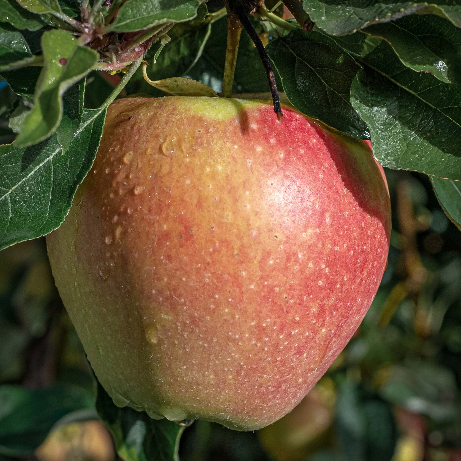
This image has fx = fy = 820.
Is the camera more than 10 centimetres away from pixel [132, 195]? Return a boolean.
true

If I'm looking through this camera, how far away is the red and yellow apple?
approx. 19.0 centimetres

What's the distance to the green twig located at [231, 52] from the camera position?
approx. 21.4 centimetres

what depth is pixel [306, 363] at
approx. 20.9 centimetres

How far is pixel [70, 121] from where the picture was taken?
approx. 18.7 centimetres

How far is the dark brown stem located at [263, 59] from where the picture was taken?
approx. 19.9 centimetres

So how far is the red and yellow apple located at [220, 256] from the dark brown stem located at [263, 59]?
approx. 4.9 centimetres

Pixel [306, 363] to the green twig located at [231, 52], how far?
approx. 8.3 centimetres

